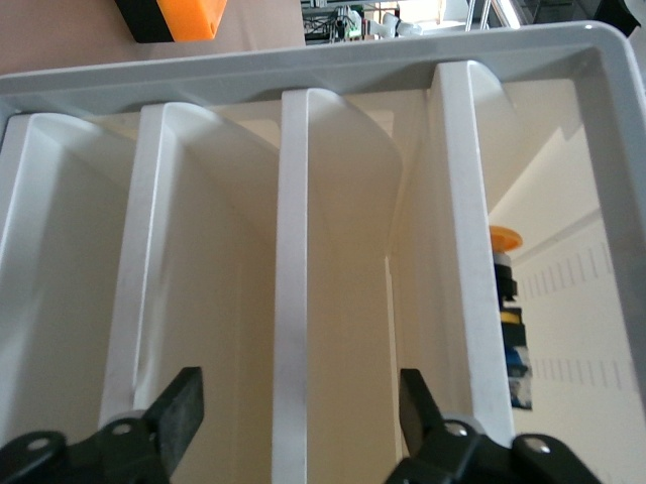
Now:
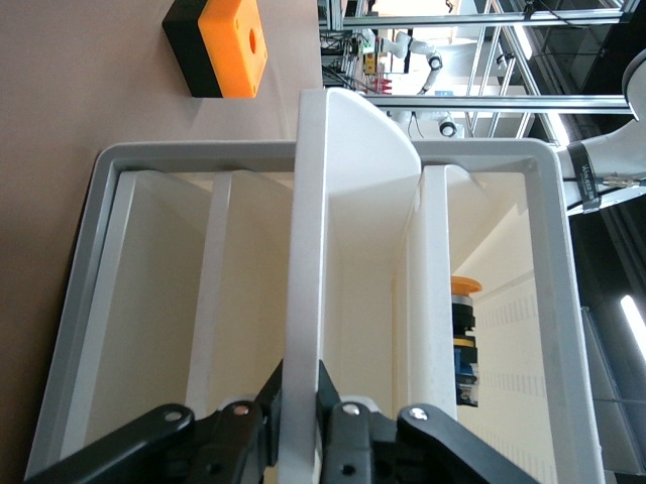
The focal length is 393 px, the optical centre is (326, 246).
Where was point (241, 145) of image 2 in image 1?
[174, 65]
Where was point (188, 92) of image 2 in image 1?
[131, 38]
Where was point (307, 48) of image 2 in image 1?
[287, 19]
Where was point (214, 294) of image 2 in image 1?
[142, 273]
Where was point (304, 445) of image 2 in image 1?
out of view
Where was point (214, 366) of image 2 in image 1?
[146, 376]
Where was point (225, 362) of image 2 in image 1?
[167, 369]
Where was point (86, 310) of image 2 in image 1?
out of view
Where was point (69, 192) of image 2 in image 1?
out of view
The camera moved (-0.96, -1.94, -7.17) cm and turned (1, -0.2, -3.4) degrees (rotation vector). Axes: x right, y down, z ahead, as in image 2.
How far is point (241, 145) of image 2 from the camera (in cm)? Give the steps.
Same point in image 1: (174, 65)
Lens distortion: small
Corrected for the turn = (174, 65) rotated by (-1, 0.2, 3.4) degrees = (187, 65)
Disparity in y = 65 - 145 = -80 px
Pixels from centre = 65 - 246 = -181 px
Depth = (focal length * move down - pixels from centre * move ahead) / disparity = (393 * (-1.94) - (-181) * (-7.17)) / (-80) = (-762.42 - 1297.77) / (-80) = -2060.19 / (-80) = 25.8 cm
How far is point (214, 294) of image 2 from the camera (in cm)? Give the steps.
Same point in image 1: (142, 273)
Lens distortion: small
Corrected for the turn = (142, 273) rotated by (-1, 0.2, 3.4) degrees = (142, 269)
Disparity in x = 142 - 214 = -72 px
Pixels from centre = 142 - 326 = -184 px
Depth = (focal length * move right - pixels from centre * move ahead) / disparity = (393 * (-0.96) - (-184) * (-7.17)) / (-72) = (-377.28 - 1319.28) / (-72) = -1696.56 / (-72) = 23.6 cm
